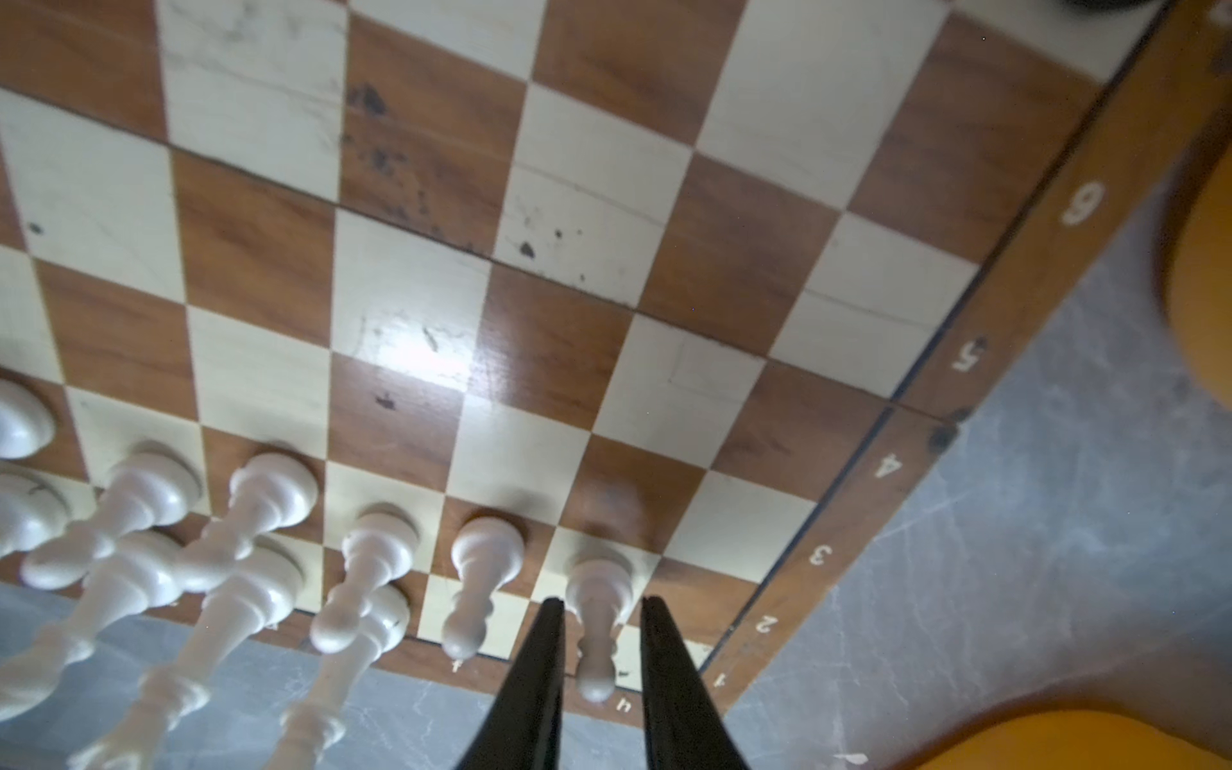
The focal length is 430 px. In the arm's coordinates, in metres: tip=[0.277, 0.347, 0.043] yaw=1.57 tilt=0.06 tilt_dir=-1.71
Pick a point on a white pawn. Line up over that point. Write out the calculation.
White pawn: at (601, 580)
Spot straight below the gripper: (597, 620)
Offset right in the image ≈ 0.001 m
Offset up in the image ≈ 0.003 m
Image right, in the arm's axes = (cos(yaw), sin(yaw)) = (cos(1.57), sin(1.57)) = (0.001, 1.000)
Image up, in the arm's axes = (-sin(yaw), cos(yaw)) = (-1.000, 0.001)
Move = offset right · image right + offset up · image up = 0.001 · (0.001, 1.000) + 0.003 · (-1.000, 0.001) = (-0.003, 0.001) m
New position = tip + move = (0.277, 0.347) + (-0.003, 0.001) = (0.274, 0.348) m
Distance to move = √((-0.003)² + 0.001²) = 0.003 m
Lined up before moving (within 0.02 m)? 0.003 < 0.02, so yes
